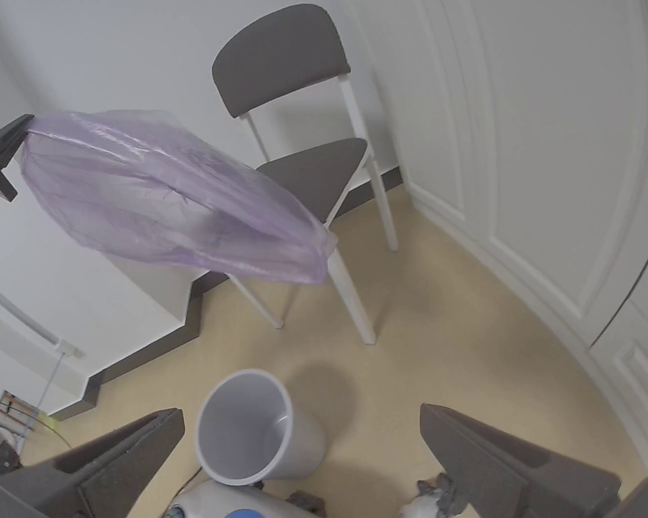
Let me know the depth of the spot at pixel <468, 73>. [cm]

39.4 centimetres

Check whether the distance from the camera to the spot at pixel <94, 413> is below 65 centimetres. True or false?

False

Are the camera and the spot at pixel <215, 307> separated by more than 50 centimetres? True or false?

True

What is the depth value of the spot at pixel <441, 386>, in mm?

534 millimetres

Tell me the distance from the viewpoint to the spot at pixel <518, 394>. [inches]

17.5 inches

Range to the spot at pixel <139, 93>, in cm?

67.8 centimetres

